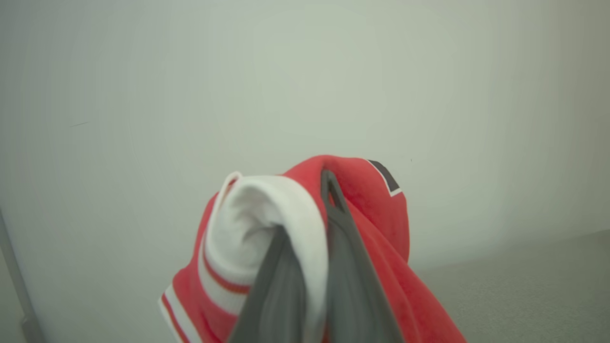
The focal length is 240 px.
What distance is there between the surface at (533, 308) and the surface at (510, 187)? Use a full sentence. Measured point to point, the surface at (533, 308) and the surface at (510, 187) are 51.3 cm apart.
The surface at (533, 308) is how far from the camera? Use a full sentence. The distance between the camera and the surface at (533, 308) comes out to 43.8 cm.
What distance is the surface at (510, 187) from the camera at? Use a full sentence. Looking through the camera, the surface at (510, 187) is about 80.3 cm away.
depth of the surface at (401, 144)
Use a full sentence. In camera coordinates, the surface at (401, 144) has a depth of 76.4 cm.
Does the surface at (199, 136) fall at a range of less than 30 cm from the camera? no
